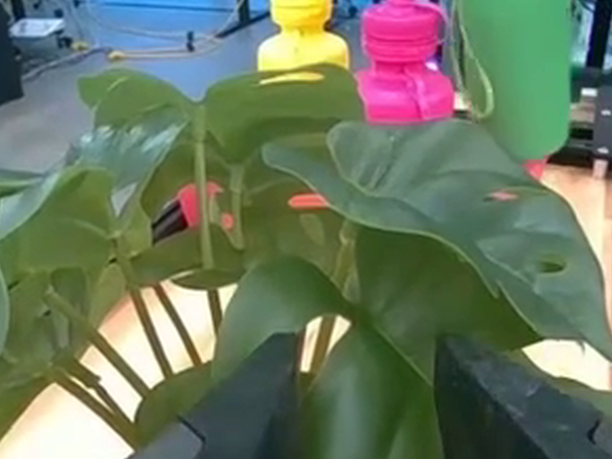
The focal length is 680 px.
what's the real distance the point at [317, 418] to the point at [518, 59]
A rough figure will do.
387 mm
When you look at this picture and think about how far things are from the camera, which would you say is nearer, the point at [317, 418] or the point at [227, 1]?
the point at [317, 418]
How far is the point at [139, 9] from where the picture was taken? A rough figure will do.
5341 mm
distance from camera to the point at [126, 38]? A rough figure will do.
4663 mm
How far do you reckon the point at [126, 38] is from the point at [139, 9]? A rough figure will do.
801 mm
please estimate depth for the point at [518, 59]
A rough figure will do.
447 mm
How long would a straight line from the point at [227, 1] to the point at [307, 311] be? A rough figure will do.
5450 mm
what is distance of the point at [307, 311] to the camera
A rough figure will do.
127 mm
